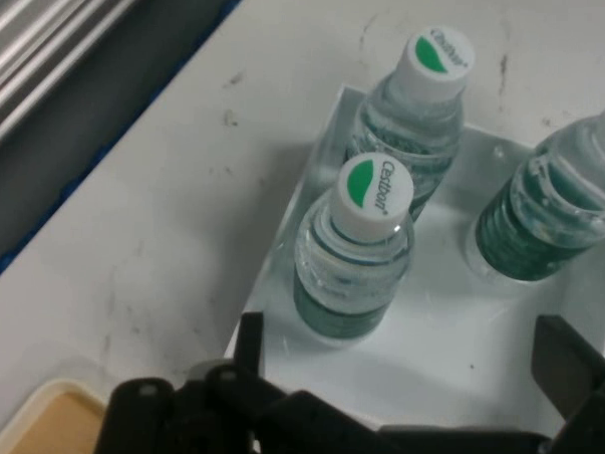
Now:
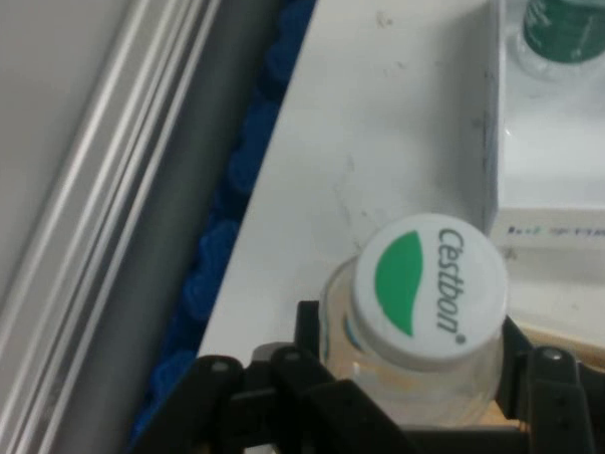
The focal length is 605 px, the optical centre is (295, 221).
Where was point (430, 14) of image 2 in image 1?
[275, 131]
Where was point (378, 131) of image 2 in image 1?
[180, 227]
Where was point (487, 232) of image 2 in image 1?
hidden
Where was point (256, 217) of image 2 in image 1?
[19, 274]
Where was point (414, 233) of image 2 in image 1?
moved
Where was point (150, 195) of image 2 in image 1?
out of view
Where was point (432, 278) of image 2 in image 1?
moved
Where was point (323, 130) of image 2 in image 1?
[127, 206]
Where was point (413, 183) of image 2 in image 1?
[191, 293]
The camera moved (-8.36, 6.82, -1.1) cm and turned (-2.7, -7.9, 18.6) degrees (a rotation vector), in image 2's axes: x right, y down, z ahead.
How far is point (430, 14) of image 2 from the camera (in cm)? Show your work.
In image 1: (275, 131)
Lens distortion: small
Corrected for the turn = (275, 131) rotated by (2.7, 7.9, -18.6) degrees = (325, 100)
Shift in x = 325 - 430 = -105 px
Pixels from centre = 325 - 295 = 30 px
Depth = (focal length * move right - pixels from centre * move ahead) / shift = (605 * (-8.36) - 30 * (-1.1)) / (-105) = (-5057.8 - (-33)) / (-105) = -5024.8 / (-105) = 47.9 cm
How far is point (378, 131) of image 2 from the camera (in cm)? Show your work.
In image 1: (180, 227)
Lens distortion: small
Corrected for the turn = (180, 227) rotated by (2.7, 7.9, -18.6) degrees = (267, 222)
Shift in x = 267 - 378 = -111 px
Pixels from centre = 267 - 295 = -28 px
Depth = (focal length * move right - pixels from centre * move ahead) / shift = (605 * (-8.36) - (-28) * (-1.1)) / (-111) = (-5057.8 - 30.8) / (-111) = -5088.6 / (-111) = 45.8 cm
